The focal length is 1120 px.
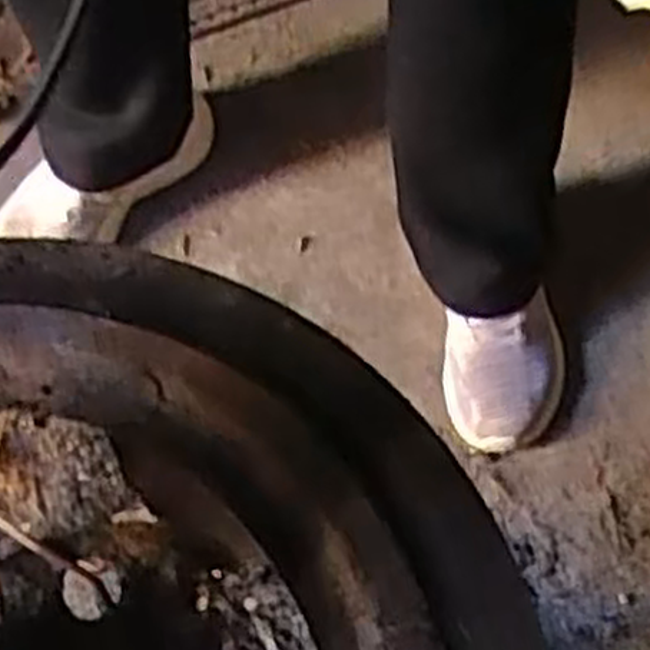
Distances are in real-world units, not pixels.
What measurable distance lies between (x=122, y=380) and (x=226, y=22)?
2.683ft

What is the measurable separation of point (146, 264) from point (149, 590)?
0.20 m

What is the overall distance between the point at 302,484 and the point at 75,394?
0.09 m

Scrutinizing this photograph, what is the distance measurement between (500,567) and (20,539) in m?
0.29

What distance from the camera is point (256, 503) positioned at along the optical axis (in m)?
0.37

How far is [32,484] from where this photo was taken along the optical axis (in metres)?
0.57

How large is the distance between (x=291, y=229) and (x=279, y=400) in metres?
0.69

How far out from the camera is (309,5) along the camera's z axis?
1151mm

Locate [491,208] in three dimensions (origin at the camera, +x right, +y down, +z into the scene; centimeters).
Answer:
(12.2, -8.4, 81.9)

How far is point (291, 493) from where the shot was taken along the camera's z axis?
368 millimetres

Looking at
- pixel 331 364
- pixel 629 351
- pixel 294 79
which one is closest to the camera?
pixel 331 364

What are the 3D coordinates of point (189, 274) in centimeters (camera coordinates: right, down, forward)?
(-4.7, -1.7, 40.9)

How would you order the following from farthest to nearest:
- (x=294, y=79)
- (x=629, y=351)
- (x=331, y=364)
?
(x=294, y=79) > (x=629, y=351) > (x=331, y=364)

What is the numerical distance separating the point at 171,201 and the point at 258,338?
0.72 m

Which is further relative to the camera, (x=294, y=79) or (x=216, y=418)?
(x=294, y=79)

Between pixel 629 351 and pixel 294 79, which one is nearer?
pixel 629 351

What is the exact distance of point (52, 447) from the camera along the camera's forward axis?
57.7 centimetres

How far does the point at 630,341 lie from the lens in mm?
969

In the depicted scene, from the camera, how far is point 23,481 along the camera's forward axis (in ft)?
1.88

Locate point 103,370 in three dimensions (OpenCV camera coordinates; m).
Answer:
(-0.076, 0.016, 0.399)

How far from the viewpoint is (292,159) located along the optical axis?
1.08m

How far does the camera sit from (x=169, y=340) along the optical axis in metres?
0.40

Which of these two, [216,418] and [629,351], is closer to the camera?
[216,418]
